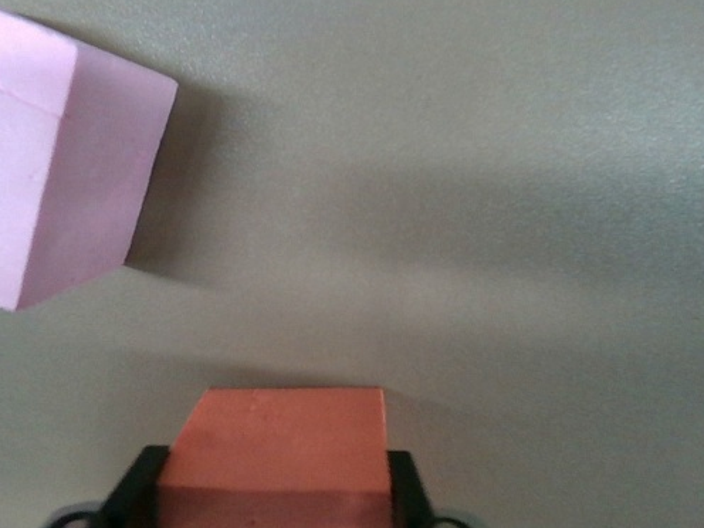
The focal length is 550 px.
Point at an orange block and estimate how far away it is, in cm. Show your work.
Location: (276, 484)
Edge pixels: (159, 503), (389, 503)
Span in the image = 389 − 159 = 230 px
True span ≈ 5.6 cm
Depth = focal length × true span ÷ span in the image = 550 × 5.6 ÷ 230 = 13.4 cm
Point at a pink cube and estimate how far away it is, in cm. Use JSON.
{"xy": [4, 135], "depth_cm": 12.0}
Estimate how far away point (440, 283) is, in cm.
17.9
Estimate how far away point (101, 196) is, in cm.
15.0
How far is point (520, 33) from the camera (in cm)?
15.9
